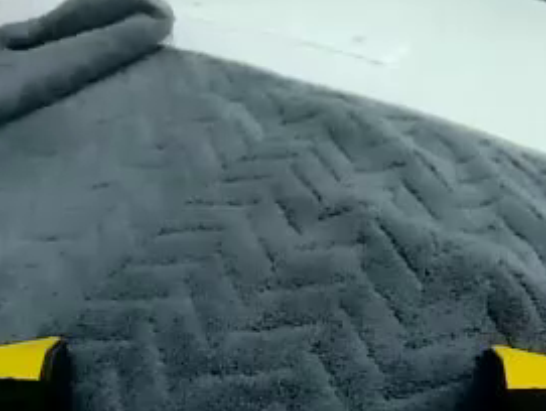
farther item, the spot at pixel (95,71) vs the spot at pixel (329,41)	The spot at pixel (329,41).
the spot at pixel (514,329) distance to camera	4.9 inches.
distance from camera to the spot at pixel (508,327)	4.9 inches.
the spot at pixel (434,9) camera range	18.9 inches.
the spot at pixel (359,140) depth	8.4 inches.
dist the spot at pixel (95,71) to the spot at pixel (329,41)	7.8 inches.
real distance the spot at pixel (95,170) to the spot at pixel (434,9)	18.7 inches.
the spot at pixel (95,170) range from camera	7.5 inches.
